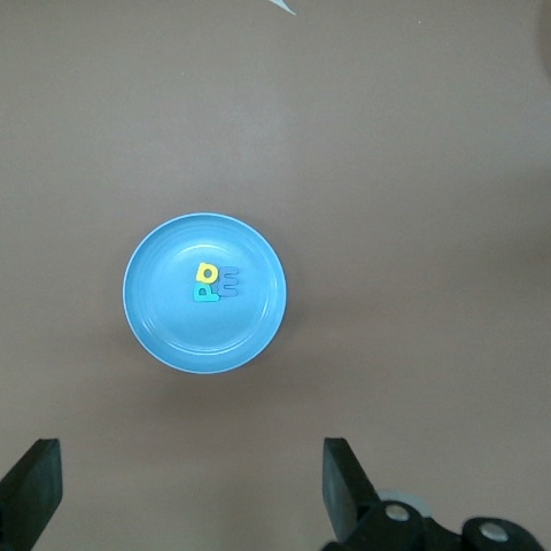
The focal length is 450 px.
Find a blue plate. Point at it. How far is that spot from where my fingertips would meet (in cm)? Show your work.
Where the fingertips would meet: pixel (193, 448), depth ~ 16.4 cm
Blue plate: pixel (203, 280), depth ~ 55.0 cm
Ahead = object depth - fingertip depth = 55.0 - 16.4 = 38.6 cm
Right of the fingertips ~ -1.2 cm
Down from the fingertips ~ -6.2 cm
Straight-line distance = sqrt(ahead**2 + right**2 + down**2) = sqrt(38.6**2 + (-1.2)**2 + (-6.2)**2) = 39.1 cm
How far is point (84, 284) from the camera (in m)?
0.555
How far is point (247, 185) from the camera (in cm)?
54.3
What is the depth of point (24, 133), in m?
0.530
